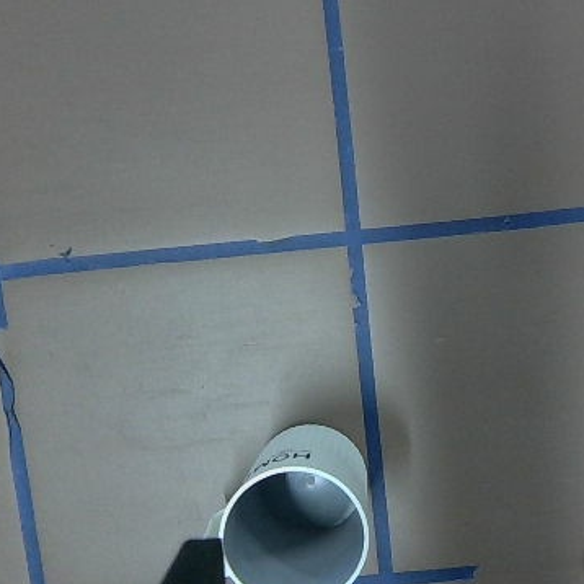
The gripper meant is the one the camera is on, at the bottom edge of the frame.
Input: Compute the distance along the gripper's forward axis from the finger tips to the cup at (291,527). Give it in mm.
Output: 338 mm
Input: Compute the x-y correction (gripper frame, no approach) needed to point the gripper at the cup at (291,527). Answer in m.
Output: Left 0.083 m / down 0.145 m
